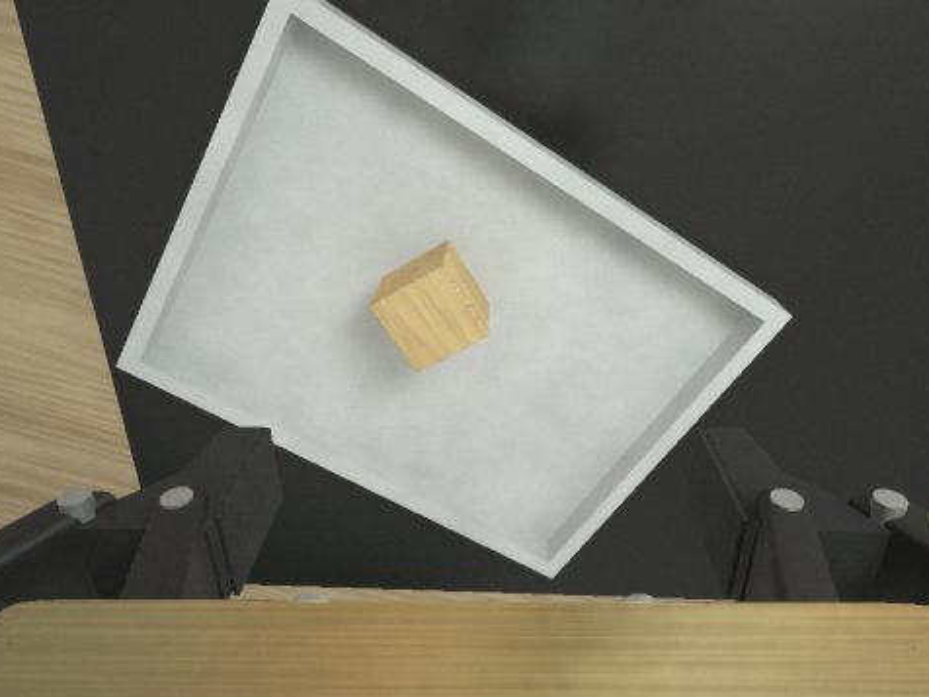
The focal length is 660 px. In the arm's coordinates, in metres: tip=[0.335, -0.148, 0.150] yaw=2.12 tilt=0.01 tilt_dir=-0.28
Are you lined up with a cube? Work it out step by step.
Cube: at (432, 307)
Going straight down, the gripper lands at: (491, 221)
Gap right in the image: about -0.023 m
Gap up in the image: about -0.024 m
Image right, in the arm's axes = (cos(yaw), sin(yaw)) = (cos(2.12), sin(2.12)) = (-0.522, 0.853)
Image up, in the arm's axes = (-sin(yaw), cos(yaw)) = (-0.853, -0.522)
Move = gap right * image right + gap up * image up = -0.023 * (-0.522, 0.853) + (-0.024) * (-0.853, -0.522) = (0.032, -0.007) m
Goal = tip + move = (0.335, -0.148) + (0.032, -0.007) = (0.367, -0.155) m
Length of the move = sqrt(0.032^2 + (-0.007)^2) = 0.033 m
Lined up (within 0.02 m)? 0.033 >= 0.02, so no
